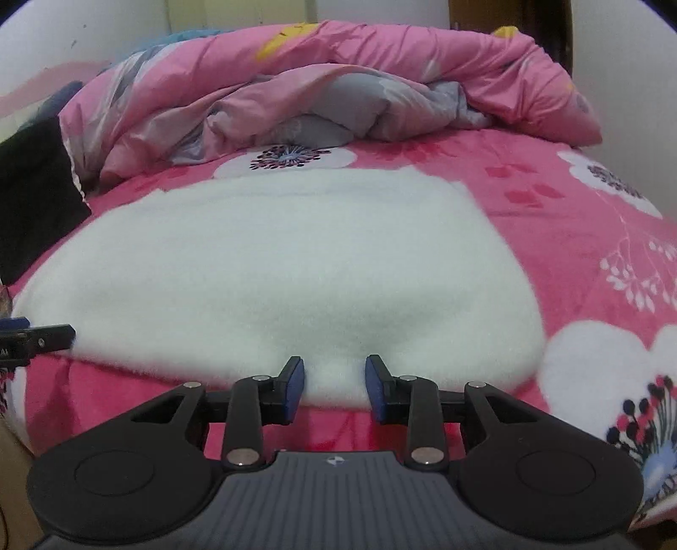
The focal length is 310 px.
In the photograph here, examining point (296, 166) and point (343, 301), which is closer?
point (343, 301)

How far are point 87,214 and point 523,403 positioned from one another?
651 millimetres

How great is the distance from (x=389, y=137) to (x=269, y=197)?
1.047 ft

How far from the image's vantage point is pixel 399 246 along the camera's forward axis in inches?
7.69

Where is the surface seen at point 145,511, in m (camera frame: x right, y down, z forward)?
(-0.032, 0.037, 0.036)

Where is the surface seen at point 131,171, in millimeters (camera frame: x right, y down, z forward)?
(-427, -250, 525)

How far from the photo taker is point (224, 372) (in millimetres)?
149

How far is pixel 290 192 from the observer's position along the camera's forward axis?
0.29m

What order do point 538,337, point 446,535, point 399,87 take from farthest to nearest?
point 399,87 → point 538,337 → point 446,535

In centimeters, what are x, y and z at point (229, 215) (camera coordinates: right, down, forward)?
(-8.9, -6.3, 24.9)

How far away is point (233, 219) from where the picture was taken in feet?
0.80

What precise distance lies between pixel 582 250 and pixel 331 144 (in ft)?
1.40

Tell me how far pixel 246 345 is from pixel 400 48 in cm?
63.6

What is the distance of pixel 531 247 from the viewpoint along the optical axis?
23.9cm

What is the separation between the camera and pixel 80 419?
0.449ft

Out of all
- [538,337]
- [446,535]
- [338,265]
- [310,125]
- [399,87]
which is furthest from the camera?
[310,125]

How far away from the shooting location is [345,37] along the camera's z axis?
18.89 inches

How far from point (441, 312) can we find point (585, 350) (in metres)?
0.10

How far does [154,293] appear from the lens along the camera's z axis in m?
0.18

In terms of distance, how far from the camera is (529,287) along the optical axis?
157mm

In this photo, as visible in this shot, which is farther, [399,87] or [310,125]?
[310,125]

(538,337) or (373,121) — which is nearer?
(538,337)
